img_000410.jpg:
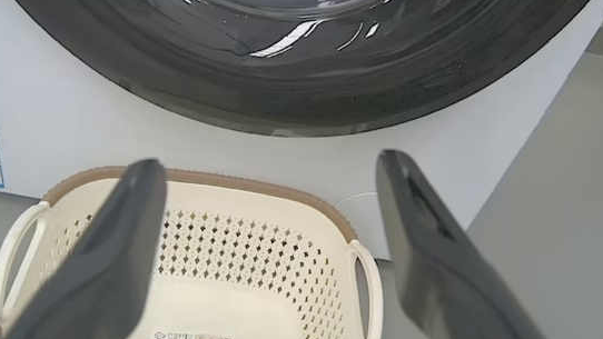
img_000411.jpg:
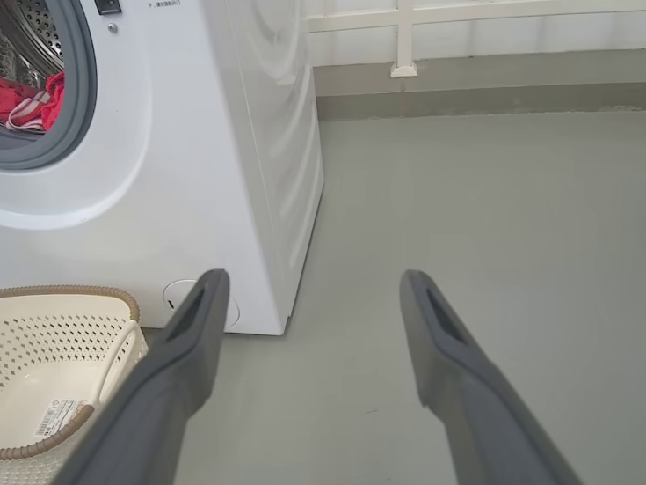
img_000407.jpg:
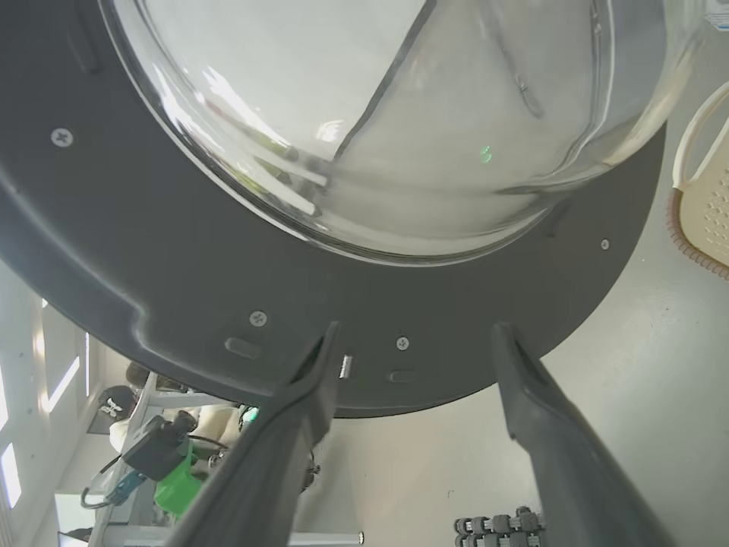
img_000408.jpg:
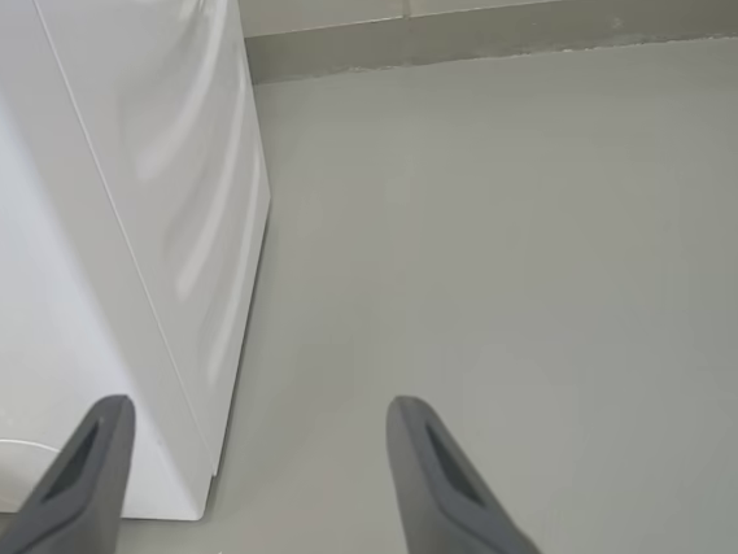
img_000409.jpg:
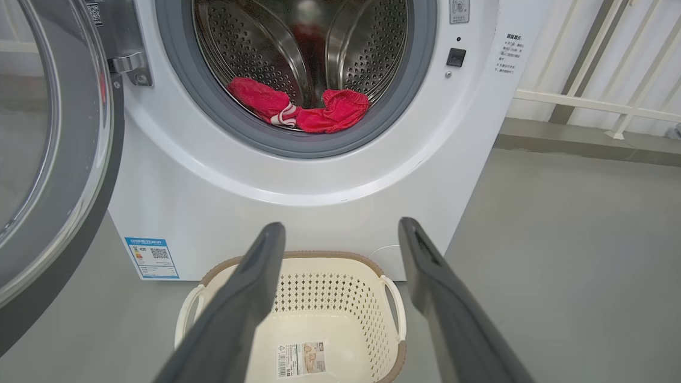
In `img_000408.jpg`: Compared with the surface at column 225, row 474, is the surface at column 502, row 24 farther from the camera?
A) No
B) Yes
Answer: B)
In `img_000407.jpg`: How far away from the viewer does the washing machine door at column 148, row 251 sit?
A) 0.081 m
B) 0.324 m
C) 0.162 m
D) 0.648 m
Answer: C)
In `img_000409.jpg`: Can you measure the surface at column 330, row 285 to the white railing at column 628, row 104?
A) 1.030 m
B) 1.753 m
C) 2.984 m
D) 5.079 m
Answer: B)
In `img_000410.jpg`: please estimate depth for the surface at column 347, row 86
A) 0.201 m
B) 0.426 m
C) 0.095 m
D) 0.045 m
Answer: B)
